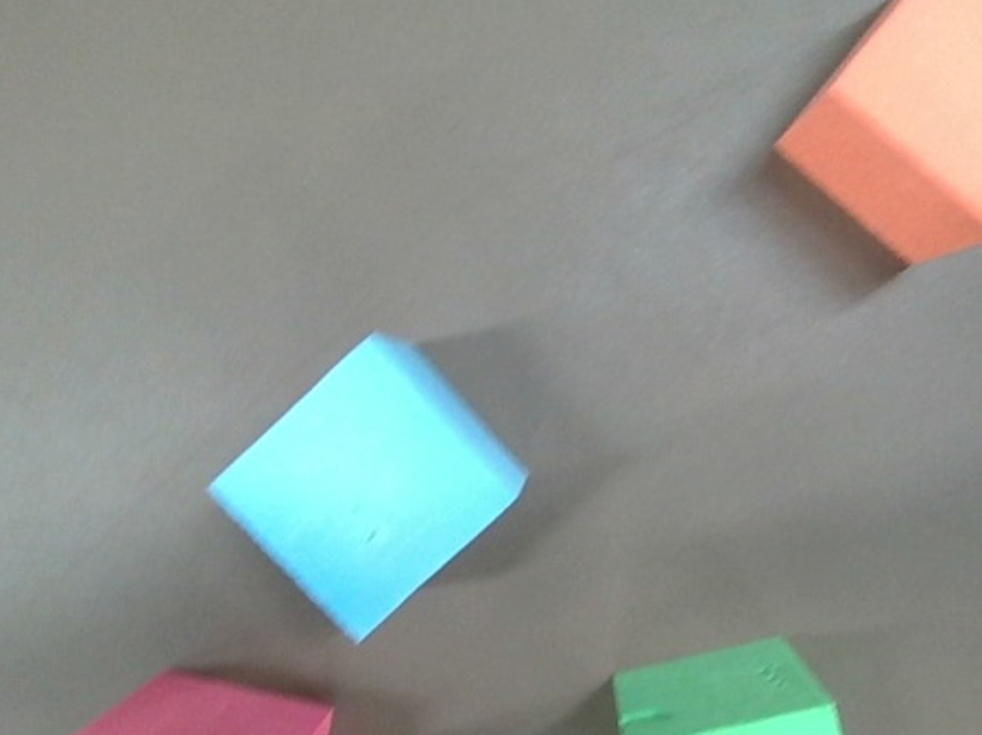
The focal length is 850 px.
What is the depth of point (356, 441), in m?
0.23
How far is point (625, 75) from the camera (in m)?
0.27
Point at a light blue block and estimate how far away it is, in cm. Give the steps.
Pixel: (378, 476)
Edges: (295, 403), (445, 562)
Size in the image = √((445 − 295)² + (562 − 403)²) = 219 px
Actual size ≈ 5.8 cm
Depth = focal length × actual size / size in the image = 850 × 5.8 / 219 = 22.5 cm
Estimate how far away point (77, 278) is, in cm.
27.7
